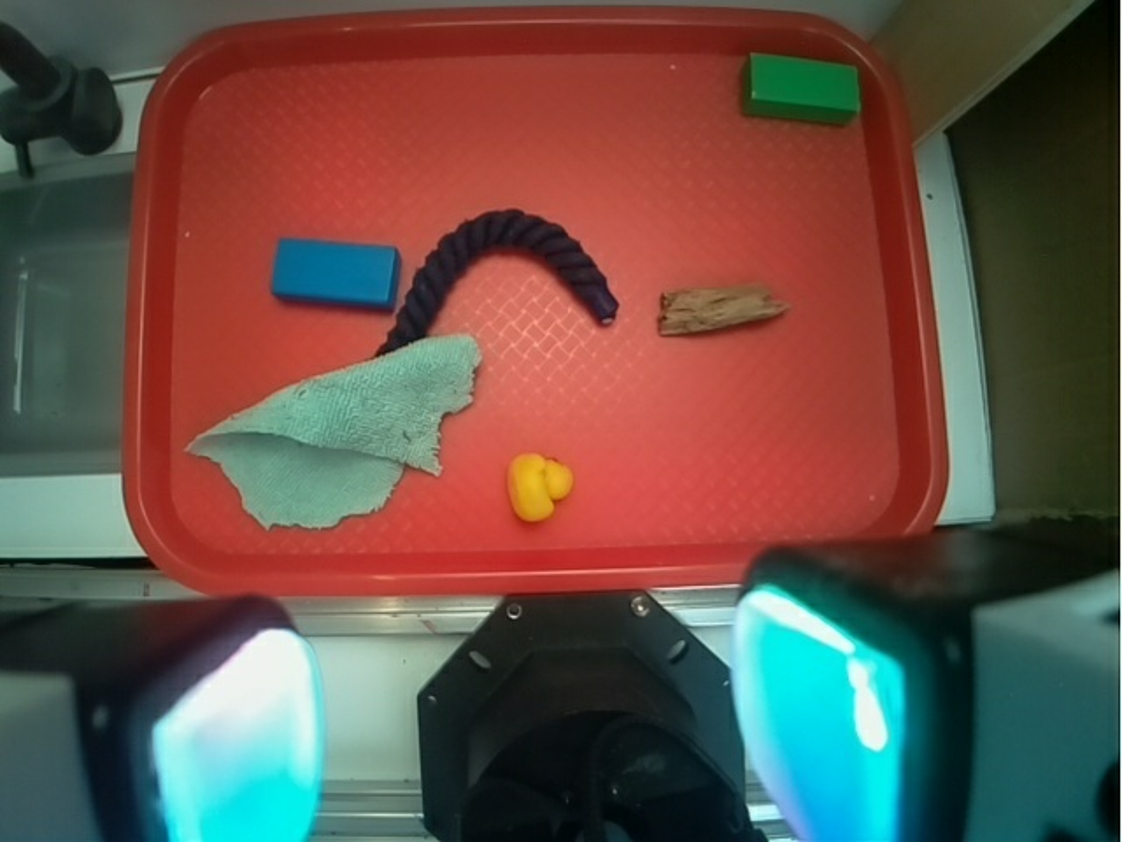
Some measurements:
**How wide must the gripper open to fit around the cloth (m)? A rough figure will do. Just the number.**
0.07

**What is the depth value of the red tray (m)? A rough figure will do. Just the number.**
0.32

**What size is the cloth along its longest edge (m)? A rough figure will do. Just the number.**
0.13

